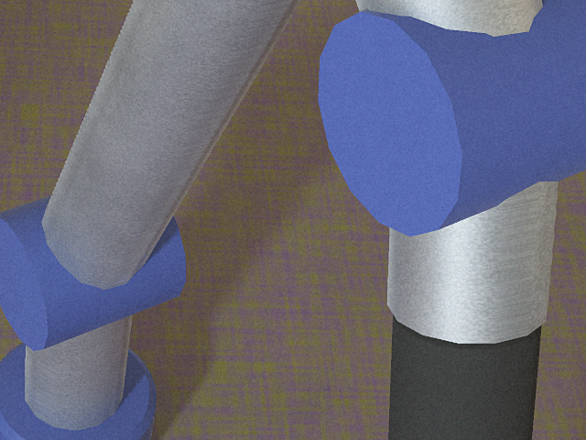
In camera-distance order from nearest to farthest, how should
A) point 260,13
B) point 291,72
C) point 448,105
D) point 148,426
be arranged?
point 448,105, point 260,13, point 148,426, point 291,72

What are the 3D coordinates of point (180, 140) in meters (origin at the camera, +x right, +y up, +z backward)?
(-0.041, 0.029, -0.516)

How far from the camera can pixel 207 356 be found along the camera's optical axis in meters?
0.803

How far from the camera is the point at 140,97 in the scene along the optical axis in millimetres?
498

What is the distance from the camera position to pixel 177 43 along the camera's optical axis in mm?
467

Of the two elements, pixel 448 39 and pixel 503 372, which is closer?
pixel 448 39

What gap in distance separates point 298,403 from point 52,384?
159 mm

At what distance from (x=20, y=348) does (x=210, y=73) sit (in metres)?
0.312

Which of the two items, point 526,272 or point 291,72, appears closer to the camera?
point 526,272

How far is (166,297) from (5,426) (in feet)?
0.384

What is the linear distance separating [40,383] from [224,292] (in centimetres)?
17.1

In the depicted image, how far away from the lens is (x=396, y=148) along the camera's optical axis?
0.399 meters

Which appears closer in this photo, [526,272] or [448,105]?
[448,105]

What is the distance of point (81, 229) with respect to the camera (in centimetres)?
58.7

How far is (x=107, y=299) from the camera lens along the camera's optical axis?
635mm

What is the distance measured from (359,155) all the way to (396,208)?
0.020 meters

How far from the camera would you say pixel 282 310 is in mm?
836

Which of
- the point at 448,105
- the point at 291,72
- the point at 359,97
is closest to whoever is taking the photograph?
the point at 448,105

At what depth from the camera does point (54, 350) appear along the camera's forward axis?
0.670m

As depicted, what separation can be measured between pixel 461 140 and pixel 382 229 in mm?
522

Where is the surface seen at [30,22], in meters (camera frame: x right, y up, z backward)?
(-0.181, 0.136, -0.982)

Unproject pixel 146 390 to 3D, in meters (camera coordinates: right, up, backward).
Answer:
(-0.076, -0.088, -0.737)

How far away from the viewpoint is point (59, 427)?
28.02 inches
